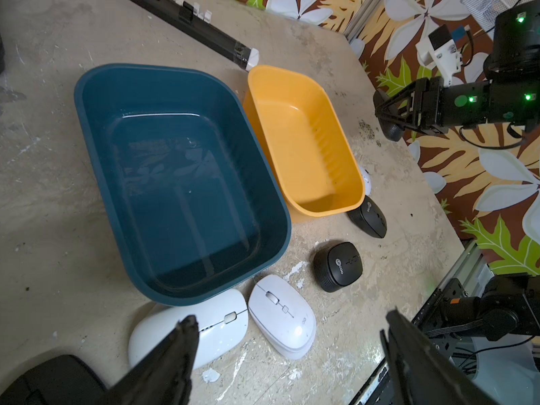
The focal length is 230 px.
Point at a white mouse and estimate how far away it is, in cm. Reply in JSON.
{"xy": [280, 311], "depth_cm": 26.5}
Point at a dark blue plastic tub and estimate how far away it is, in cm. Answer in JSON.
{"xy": [196, 210], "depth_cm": 28.2}
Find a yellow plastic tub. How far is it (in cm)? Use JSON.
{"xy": [287, 104], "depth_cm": 43.3}
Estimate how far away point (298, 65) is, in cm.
53.5
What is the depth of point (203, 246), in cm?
27.0
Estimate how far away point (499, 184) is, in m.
0.586
